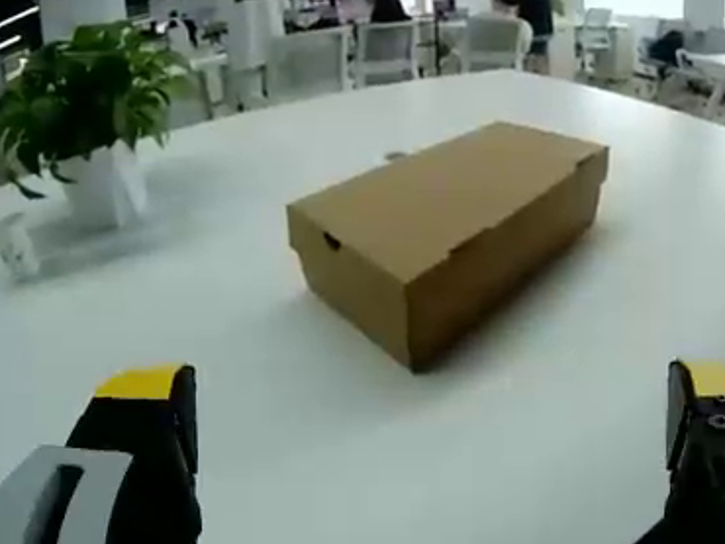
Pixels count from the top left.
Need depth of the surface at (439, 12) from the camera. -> 10.5 feet
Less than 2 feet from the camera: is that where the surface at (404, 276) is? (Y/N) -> Y
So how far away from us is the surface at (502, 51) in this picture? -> 9.1 feet
